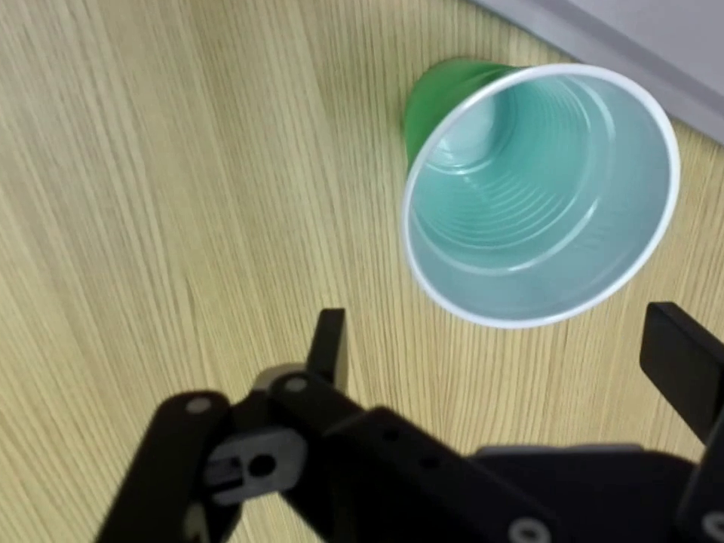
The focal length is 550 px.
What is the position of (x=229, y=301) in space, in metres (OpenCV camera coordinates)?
(-0.076, 0.017, 0.324)

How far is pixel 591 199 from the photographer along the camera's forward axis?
0.213 meters

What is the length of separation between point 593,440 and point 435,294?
0.983ft

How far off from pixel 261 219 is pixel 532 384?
21.6cm

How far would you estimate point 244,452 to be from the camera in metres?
0.114

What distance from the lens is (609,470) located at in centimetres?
9.1

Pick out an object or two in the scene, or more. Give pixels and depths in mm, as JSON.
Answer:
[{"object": "empty green cup", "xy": [538, 196], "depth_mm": 243}]

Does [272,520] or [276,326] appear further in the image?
[272,520]

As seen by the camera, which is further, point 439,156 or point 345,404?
point 439,156

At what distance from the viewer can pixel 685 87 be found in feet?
0.885

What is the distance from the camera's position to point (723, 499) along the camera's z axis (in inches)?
2.90

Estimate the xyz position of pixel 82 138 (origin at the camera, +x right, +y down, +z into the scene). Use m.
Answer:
(-0.133, -0.064, 0.271)

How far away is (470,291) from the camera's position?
0.670 ft

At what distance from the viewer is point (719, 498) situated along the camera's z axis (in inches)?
2.91

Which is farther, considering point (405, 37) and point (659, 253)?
point (659, 253)

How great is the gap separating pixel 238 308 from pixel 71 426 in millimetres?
141

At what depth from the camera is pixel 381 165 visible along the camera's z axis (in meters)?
0.289

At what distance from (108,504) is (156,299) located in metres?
0.182
